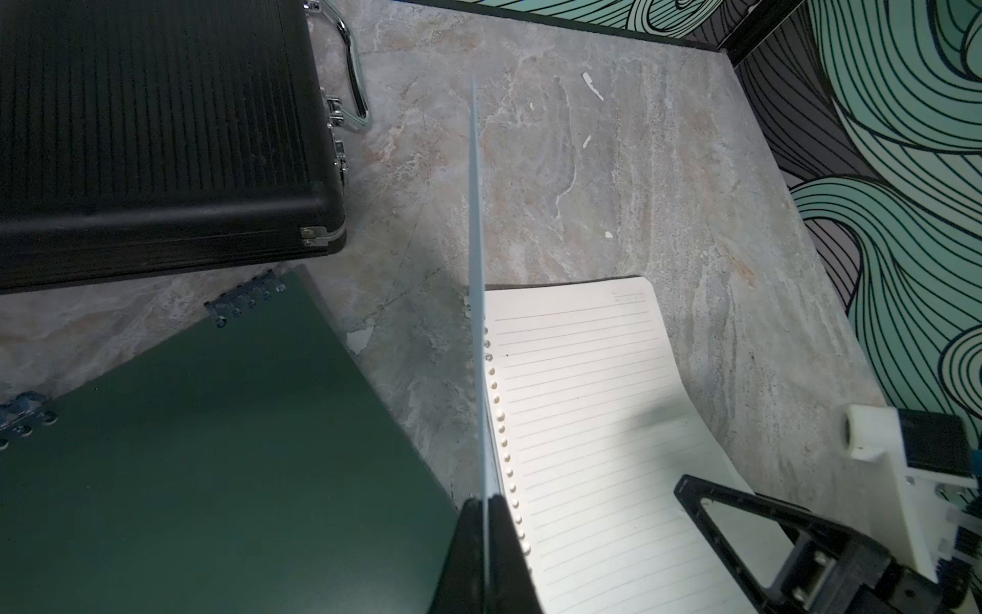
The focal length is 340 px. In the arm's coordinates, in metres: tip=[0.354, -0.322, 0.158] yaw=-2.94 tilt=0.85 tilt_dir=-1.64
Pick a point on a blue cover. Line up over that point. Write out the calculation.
Blue cover: at (476, 213)
Going straight down, the gripper lands at: (421, 469)
Offset right in the image ≈ 0.031 m
Offset up in the image ≈ 0.176 m
Image right, in the arm's axes = (cos(yaw), sin(yaw)) = (cos(-2.94), sin(-2.94)) = (-0.980, -0.200)
Image up, in the arm's axes = (-sin(yaw), cos(yaw)) = (0.200, -0.980)
Move = offset right × image right + offset up × image up = 0.031 × (-0.980, -0.200) + 0.176 × (0.200, -0.980) = (0.005, -0.179) m
Goal = tip + move = (0.354, -0.322) + (0.005, -0.179) = (0.359, -0.501) m
Distance to move = √(0.005² + (-0.179)²) = 0.179 m
Lined up before the move (within 0.02 m)? 0.179 ≥ 0.02, so no
